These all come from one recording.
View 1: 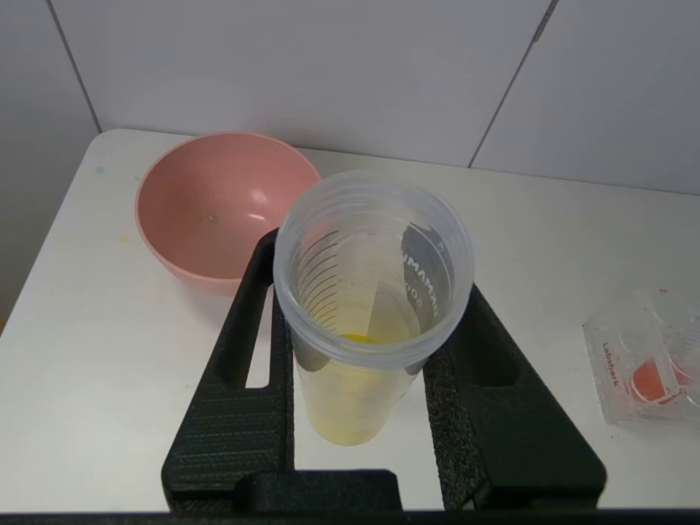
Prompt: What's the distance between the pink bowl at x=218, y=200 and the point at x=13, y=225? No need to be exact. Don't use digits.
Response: Forty-five centimetres.

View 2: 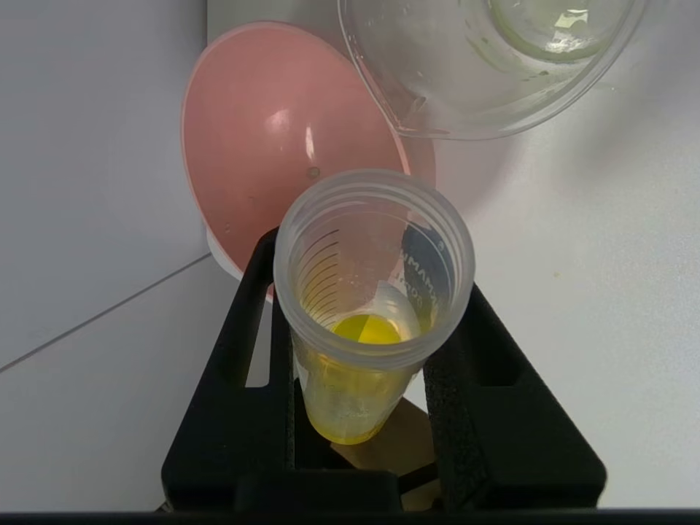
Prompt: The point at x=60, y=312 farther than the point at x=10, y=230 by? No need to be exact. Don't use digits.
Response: Six centimetres.

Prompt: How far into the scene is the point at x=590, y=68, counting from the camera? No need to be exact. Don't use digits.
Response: Twenty-one centimetres.

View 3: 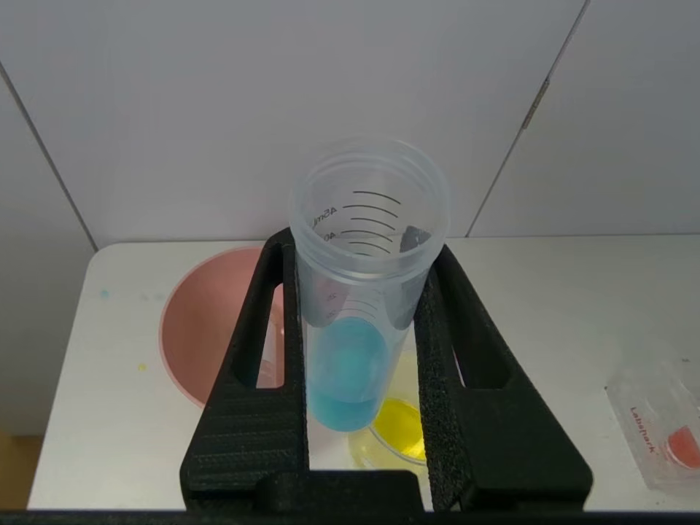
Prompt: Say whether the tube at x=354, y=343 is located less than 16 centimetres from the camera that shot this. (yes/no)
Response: Yes.

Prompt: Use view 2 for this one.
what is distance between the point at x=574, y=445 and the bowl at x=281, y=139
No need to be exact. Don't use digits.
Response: Twenty-six centimetres.

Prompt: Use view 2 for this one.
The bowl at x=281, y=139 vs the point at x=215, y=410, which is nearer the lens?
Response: The point at x=215, y=410.

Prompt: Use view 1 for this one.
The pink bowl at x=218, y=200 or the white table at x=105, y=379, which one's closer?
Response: The white table.

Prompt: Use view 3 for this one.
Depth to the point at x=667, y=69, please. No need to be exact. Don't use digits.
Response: Thirty-seven centimetres.

